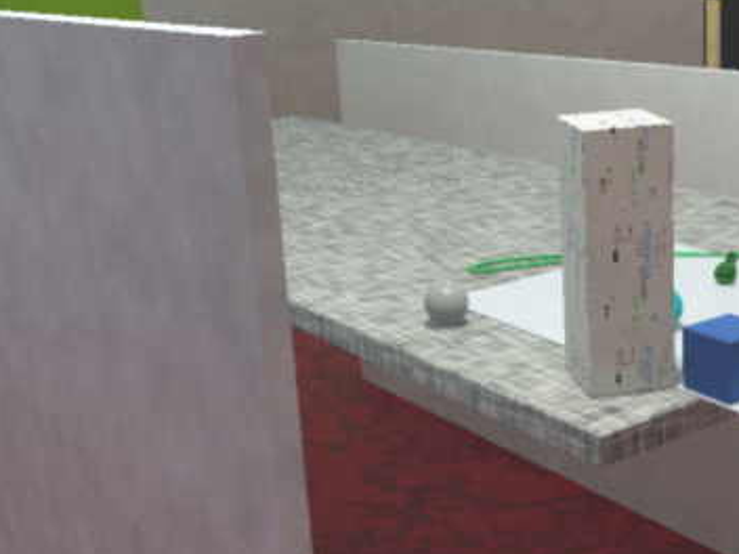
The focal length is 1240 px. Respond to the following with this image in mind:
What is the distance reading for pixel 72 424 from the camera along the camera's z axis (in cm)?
110.0

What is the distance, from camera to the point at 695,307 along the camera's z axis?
1.170m

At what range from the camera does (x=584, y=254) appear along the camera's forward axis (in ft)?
3.106

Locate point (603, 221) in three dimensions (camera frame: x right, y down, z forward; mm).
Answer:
(179, -42, 936)

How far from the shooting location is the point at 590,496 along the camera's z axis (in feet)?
7.135

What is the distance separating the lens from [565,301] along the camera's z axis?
102.2 cm

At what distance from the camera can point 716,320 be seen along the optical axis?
971mm

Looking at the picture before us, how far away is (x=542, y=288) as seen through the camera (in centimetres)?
126.9

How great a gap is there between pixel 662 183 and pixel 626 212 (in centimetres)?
3.5

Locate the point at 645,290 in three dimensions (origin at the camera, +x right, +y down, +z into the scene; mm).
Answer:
(216, 11, 955)

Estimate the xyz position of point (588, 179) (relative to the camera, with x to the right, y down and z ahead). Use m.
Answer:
(0.166, -0.074, 0.926)

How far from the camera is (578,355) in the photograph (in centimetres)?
99.8

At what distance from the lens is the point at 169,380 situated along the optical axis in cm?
87.4
